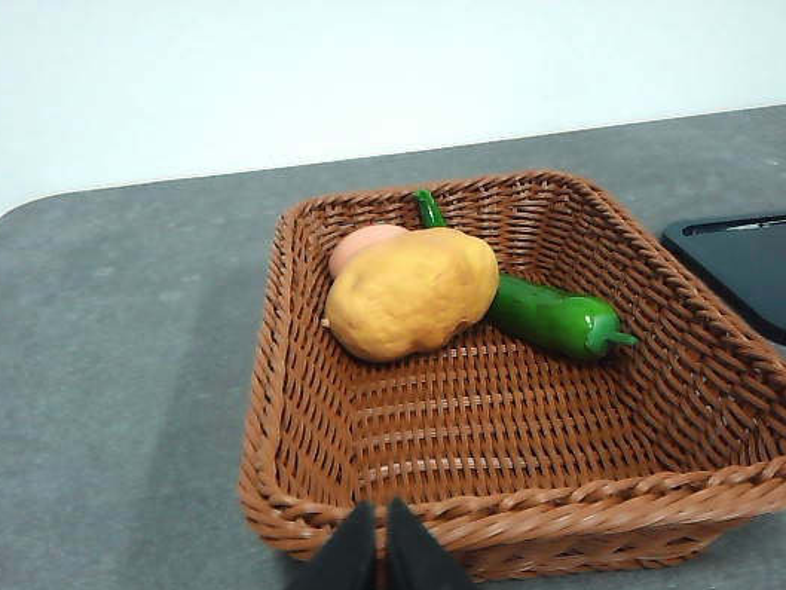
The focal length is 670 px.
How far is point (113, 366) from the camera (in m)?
0.399
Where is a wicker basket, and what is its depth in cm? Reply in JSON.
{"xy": [543, 464], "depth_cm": 28.9}
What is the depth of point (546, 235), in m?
0.431
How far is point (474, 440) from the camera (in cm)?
30.4
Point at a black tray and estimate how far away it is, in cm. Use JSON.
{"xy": [774, 266], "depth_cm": 43.0}
